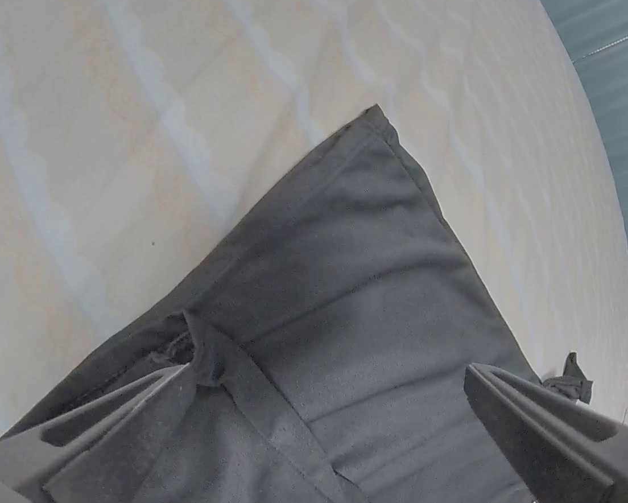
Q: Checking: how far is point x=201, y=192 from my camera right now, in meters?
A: 0.145 m
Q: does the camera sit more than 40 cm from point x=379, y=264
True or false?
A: false
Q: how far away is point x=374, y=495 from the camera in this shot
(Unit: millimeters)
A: 165 mm
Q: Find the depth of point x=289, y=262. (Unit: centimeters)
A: 15.0 cm
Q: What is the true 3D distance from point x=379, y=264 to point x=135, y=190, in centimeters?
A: 14.0 cm
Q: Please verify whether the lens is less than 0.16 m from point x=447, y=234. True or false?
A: false
